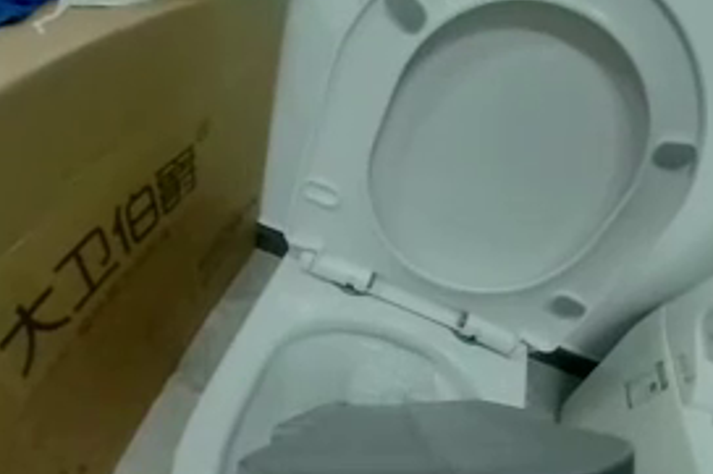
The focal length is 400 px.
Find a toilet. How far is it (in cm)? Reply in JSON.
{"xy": [504, 147], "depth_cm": 35.7}
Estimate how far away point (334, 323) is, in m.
0.479
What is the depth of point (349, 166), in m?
0.377
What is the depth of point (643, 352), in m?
0.719
